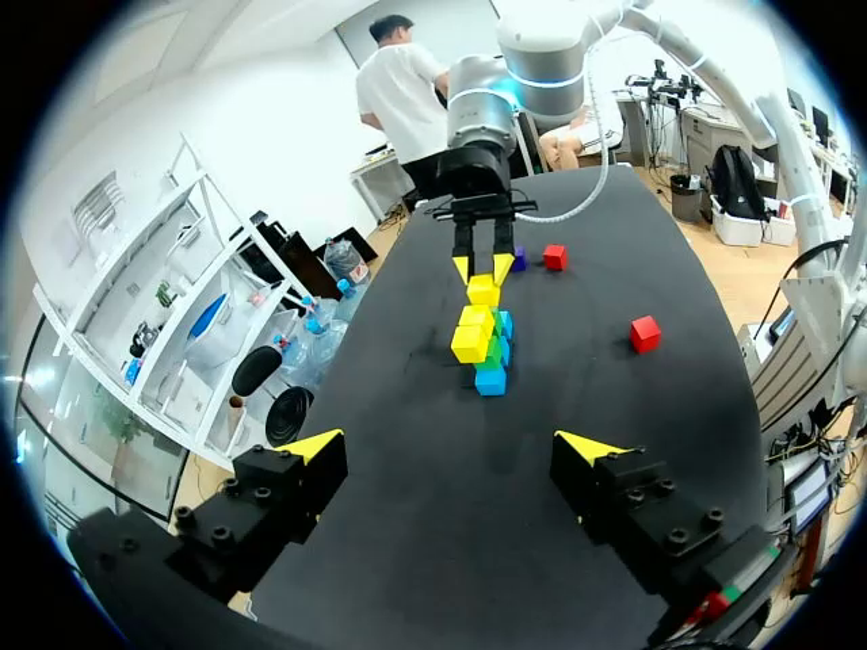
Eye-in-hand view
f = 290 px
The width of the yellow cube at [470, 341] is 3.8 cm.
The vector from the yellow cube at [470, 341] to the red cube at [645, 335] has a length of 21.1 cm.
